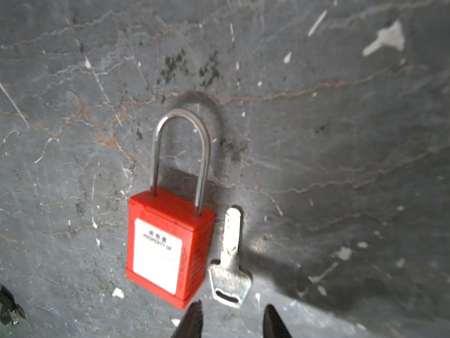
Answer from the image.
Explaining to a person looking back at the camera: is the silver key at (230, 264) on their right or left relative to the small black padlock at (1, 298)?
left
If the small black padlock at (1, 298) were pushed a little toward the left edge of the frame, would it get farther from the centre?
yes
